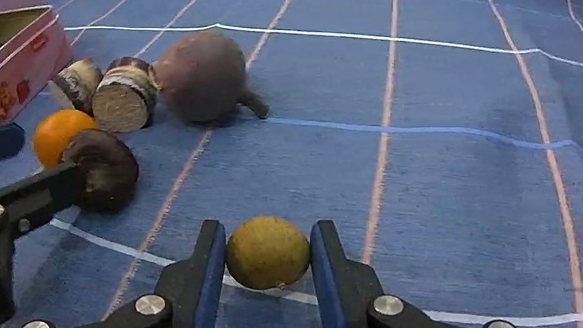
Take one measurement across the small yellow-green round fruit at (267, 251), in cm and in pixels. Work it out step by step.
Physical size ≈ 2.4 cm
Edges: (265, 291), (270, 216)
Size in pixels = √((270 - 265)² + (291 - 216)²) = 75 px
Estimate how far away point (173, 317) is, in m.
0.08
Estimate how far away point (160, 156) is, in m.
0.19
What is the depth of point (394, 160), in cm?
16.8
